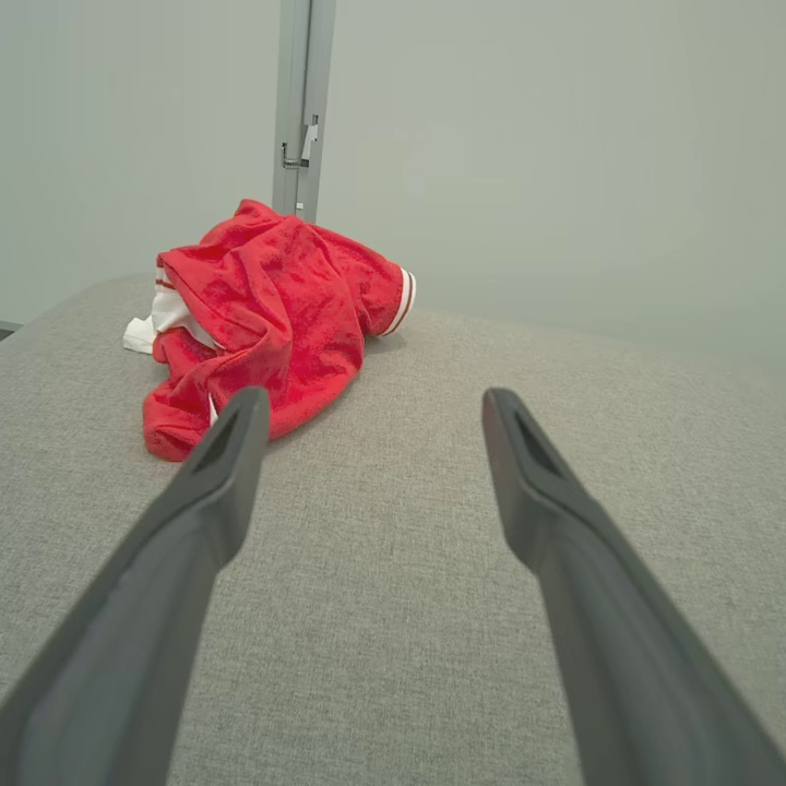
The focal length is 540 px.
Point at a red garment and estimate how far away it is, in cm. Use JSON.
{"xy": [271, 321], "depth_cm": 31.2}
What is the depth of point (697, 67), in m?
0.639
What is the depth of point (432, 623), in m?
0.244
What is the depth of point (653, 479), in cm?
34.8
